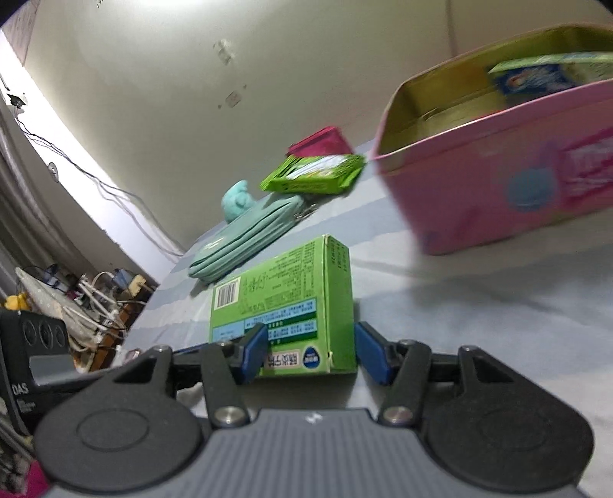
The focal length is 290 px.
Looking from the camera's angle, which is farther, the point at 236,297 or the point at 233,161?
the point at 233,161

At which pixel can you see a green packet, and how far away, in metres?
(314,172), 0.354 metres

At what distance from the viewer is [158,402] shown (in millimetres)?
55

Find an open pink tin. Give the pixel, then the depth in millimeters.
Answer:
[479, 184], 123 millimeters

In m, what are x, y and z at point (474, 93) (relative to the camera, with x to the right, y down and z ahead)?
(0.228, -0.241, 0.305)

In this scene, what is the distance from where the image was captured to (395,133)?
0.679 ft

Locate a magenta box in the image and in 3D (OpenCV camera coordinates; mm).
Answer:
(322, 142), at (14, -189, 417)

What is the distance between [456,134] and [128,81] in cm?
74.6

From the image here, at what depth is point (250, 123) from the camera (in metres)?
0.517

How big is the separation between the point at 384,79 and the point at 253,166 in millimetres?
334

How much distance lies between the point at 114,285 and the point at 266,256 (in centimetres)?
73.6

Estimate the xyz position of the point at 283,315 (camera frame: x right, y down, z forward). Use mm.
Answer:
(-15, 26, 143)

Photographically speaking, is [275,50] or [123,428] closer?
[123,428]

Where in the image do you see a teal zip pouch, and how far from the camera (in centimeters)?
(245,238), 38.3 centimeters

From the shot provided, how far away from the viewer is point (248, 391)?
18.6 cm

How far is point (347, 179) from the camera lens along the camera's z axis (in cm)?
33.4

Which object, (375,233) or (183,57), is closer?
(375,233)

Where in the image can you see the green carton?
[287, 307]

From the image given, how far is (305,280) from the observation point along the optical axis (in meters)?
0.142

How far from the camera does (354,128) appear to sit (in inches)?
18.38

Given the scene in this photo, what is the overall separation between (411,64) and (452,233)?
36.6 cm

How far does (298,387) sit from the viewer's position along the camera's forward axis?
16.4 centimetres

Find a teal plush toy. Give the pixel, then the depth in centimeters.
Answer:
(238, 199), 48.8 centimeters
